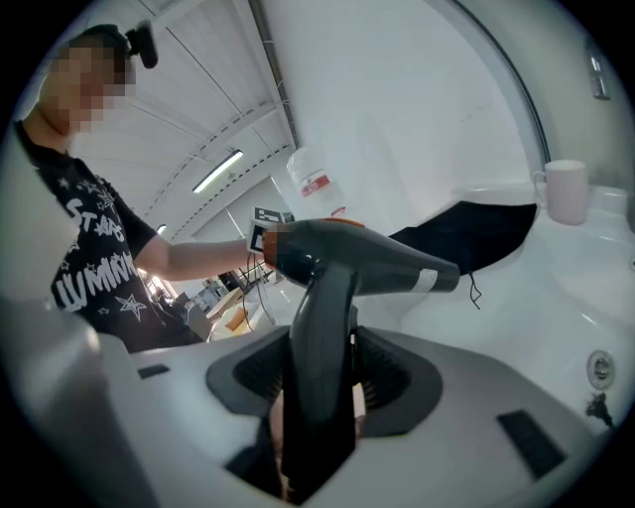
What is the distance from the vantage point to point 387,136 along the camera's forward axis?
1.848 ft

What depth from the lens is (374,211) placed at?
48.59 inches

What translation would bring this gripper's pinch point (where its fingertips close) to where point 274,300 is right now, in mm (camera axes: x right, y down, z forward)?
(-778, 744, 2289)

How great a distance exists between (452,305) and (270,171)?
4406 millimetres

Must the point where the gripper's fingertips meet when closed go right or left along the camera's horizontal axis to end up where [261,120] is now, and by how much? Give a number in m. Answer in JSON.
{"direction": "left", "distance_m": 0.976}

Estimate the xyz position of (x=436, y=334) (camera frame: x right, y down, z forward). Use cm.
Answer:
(15.1, 10.8, 15.4)

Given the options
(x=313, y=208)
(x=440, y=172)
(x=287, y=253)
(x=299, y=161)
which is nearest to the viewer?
(x=287, y=253)

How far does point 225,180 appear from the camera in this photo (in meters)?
3.291

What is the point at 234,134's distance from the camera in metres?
1.863

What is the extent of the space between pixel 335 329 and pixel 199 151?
319.2cm

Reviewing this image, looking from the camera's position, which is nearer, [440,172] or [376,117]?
[440,172]

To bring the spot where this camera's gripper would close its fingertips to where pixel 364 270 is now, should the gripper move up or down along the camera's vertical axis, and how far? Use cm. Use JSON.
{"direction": "up", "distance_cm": 3.9}

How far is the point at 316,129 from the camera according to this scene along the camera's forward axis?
57.91 inches

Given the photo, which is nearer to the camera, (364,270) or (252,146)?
(364,270)

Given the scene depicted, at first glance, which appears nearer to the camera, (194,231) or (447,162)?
(447,162)

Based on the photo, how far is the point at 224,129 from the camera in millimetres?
1751

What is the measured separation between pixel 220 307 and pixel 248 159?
328.1 cm

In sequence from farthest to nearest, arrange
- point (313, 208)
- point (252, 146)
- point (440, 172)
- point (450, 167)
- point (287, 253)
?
point (252, 146), point (313, 208), point (440, 172), point (450, 167), point (287, 253)

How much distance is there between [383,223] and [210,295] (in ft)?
15.546

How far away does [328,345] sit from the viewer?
0.274 feet

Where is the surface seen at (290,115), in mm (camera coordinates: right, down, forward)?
(-554, -2459, 2107)

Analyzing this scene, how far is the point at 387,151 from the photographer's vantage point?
0.633 meters

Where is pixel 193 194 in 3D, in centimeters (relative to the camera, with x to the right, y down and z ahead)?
(-308.0, -140.1, 286.3)

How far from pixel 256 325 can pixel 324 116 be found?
2179 millimetres

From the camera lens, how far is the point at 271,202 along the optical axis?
3.896 metres

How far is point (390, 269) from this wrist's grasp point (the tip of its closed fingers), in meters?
0.076

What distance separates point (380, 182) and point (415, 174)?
351 millimetres
